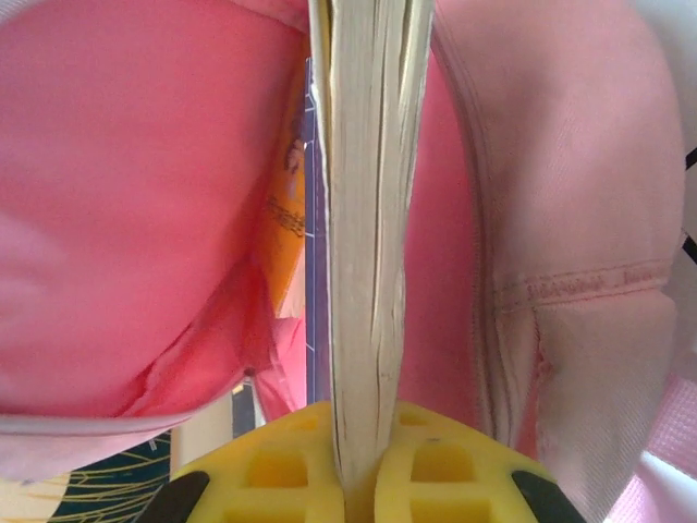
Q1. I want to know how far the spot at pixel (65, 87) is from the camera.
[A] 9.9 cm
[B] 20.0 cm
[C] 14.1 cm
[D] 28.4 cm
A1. [C]

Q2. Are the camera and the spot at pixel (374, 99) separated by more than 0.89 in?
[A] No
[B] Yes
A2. [B]

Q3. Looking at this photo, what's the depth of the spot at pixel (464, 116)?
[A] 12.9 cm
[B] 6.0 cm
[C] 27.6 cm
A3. [A]

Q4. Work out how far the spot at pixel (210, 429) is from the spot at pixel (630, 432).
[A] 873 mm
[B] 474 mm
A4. [A]

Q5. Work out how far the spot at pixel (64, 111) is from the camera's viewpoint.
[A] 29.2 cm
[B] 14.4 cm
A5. [B]

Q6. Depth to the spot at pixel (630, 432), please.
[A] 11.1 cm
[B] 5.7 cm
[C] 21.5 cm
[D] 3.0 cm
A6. [A]

